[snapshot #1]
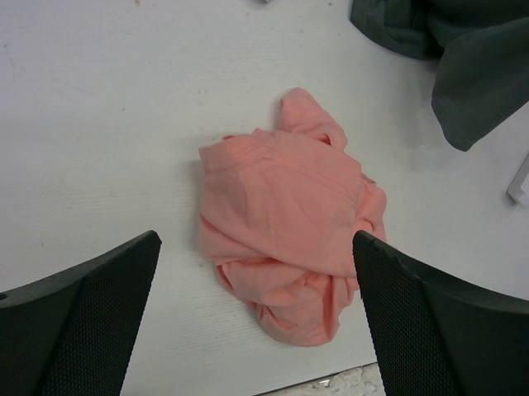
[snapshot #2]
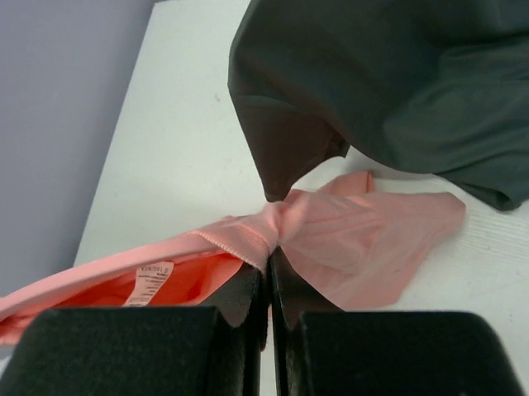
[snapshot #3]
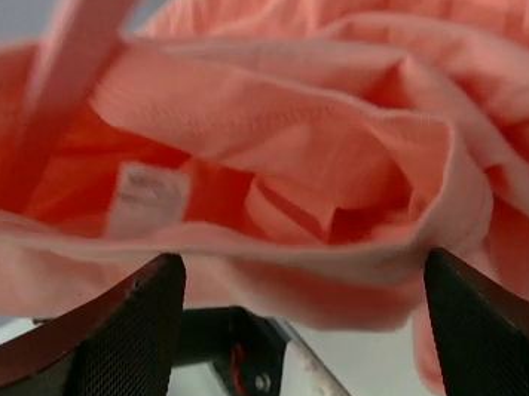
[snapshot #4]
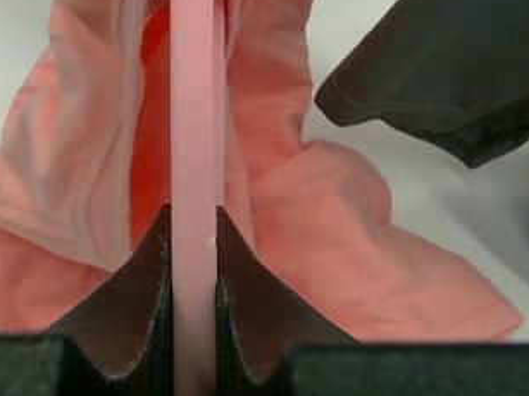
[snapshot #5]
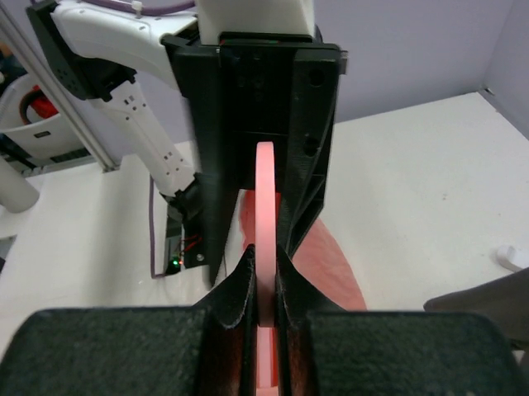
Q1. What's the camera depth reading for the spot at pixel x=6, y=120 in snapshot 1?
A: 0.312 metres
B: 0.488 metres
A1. A

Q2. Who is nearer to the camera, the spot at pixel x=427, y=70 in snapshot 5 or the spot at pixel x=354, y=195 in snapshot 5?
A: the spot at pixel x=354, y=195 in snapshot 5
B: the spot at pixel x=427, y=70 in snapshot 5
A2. A

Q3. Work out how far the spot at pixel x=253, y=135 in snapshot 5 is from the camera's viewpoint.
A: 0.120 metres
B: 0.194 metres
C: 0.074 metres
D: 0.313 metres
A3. B

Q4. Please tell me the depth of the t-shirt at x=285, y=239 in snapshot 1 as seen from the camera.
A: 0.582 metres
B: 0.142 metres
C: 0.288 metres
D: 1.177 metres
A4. C

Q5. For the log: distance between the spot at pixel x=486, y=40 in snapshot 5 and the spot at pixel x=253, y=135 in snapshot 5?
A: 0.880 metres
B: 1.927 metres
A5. A

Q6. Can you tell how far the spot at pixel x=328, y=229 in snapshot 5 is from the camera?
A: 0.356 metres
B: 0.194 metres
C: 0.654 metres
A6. C

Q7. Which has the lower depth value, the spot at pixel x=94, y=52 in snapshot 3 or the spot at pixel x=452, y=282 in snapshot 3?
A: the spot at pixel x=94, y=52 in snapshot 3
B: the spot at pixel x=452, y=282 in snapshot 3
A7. B

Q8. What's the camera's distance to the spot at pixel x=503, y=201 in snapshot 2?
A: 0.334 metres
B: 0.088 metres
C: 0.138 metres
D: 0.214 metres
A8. A

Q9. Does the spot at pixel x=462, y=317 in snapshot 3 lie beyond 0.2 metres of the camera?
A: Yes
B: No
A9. B

